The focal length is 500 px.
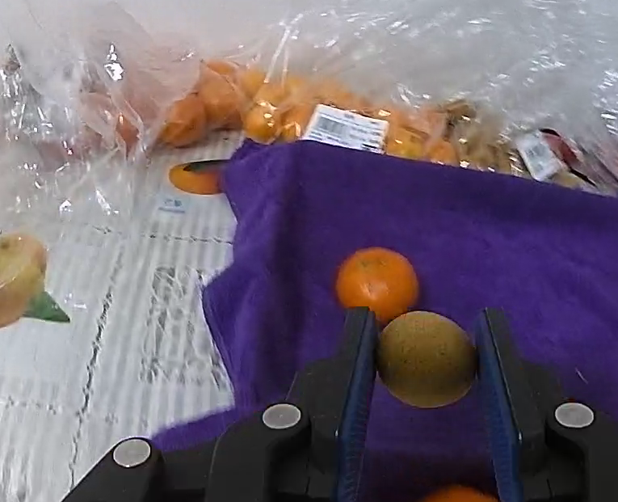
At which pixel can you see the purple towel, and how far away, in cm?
(515, 233), 33.0 cm

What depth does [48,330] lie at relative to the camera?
23.0cm

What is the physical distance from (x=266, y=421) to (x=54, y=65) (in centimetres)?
29.3

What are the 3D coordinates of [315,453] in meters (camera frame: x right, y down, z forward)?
(0.000, 0.034, 0.079)

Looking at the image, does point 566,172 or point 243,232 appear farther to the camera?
point 566,172

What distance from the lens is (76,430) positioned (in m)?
0.195

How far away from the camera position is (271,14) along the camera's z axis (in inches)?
14.91

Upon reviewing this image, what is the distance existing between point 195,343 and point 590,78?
1.258 ft

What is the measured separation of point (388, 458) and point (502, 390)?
0.101 meters

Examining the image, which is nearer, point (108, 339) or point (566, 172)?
point (108, 339)

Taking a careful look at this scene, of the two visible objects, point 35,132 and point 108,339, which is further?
point 35,132

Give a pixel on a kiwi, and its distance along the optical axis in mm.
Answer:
(427, 360), 110 mm

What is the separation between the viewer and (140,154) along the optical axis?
311 millimetres

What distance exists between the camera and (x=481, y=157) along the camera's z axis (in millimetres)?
366

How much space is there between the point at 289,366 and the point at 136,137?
18.2cm

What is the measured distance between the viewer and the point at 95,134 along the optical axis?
286mm

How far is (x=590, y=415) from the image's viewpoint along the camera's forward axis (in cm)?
7.2

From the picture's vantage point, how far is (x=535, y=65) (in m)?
0.371

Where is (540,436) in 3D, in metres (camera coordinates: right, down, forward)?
(0.036, 0.031, 0.071)
